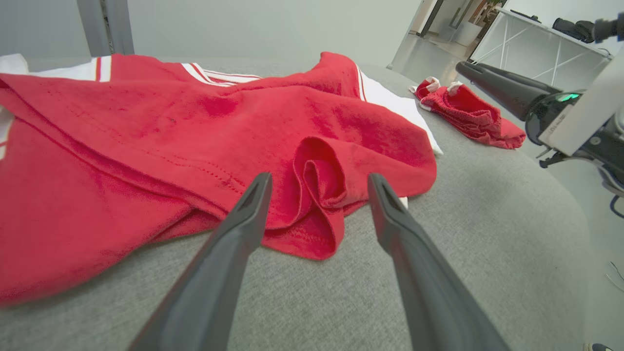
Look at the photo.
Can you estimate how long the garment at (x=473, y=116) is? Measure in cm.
Around 18.6 cm long.
